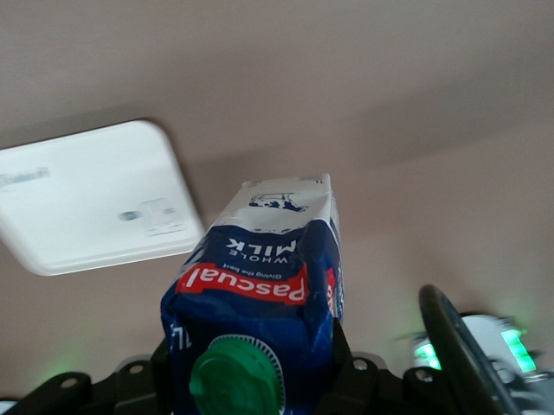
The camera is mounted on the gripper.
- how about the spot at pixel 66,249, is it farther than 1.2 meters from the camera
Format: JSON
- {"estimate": false}
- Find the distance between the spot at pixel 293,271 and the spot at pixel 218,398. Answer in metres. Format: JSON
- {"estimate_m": 0.052}
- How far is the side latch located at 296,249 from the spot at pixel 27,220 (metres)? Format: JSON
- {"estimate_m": null}
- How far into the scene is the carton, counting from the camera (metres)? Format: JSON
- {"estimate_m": 0.123}
